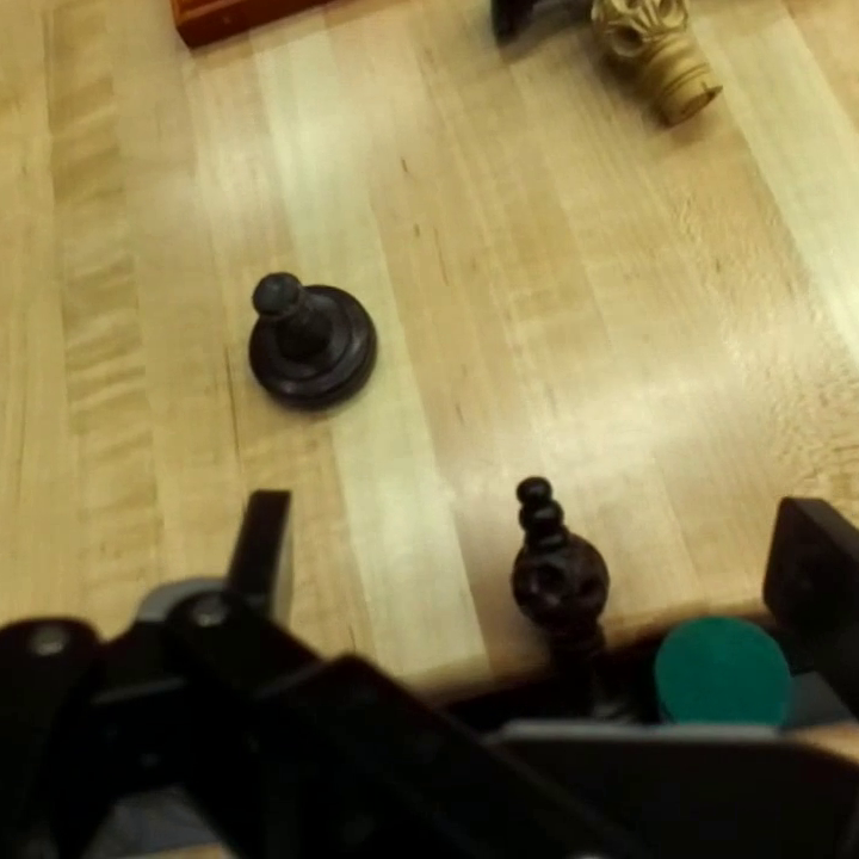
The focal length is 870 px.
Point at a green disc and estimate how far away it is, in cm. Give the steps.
Position in the image: (724, 672)
Edges: (653, 668), (790, 672)
Size in pixels = sqrt((790 - 653)^2 + (672 - 668)^2) = 137 px
Real size ≈ 2.9 cm
Distance = focal length * real size / size in pixels = 870 * 2.9 / 137 = 18.4 cm
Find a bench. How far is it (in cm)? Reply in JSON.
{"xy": [29, 477], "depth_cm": 26.3}
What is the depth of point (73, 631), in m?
0.11
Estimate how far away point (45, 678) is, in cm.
9.8
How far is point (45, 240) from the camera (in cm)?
29.4
